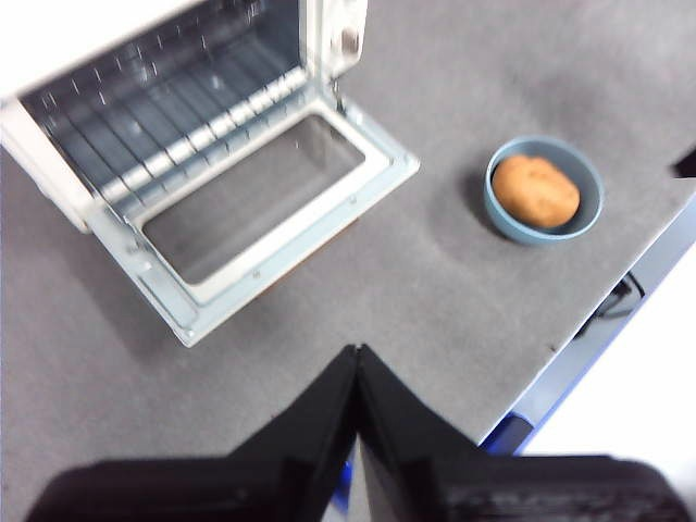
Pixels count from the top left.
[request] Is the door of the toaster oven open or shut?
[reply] The toaster oven's door is open.
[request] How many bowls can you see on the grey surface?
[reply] There is one bowl on the grey surface.
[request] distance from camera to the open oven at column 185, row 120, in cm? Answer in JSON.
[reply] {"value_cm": 53.7}
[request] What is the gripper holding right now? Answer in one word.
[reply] Nothing
